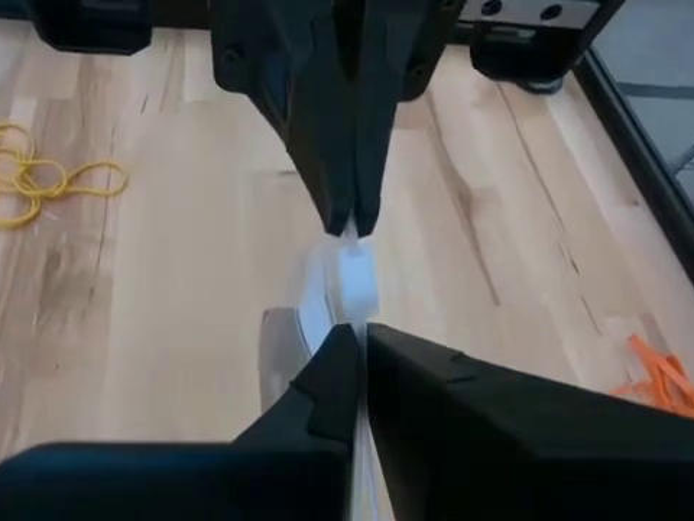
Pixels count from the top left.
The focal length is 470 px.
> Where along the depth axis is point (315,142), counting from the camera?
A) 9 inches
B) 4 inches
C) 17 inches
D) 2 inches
B
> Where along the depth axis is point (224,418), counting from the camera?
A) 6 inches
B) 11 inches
B
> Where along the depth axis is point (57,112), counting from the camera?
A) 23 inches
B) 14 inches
B
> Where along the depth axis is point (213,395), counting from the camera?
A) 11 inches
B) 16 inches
A
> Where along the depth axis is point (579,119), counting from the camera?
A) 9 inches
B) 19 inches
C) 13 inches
B
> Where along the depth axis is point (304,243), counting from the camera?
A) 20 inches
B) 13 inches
B
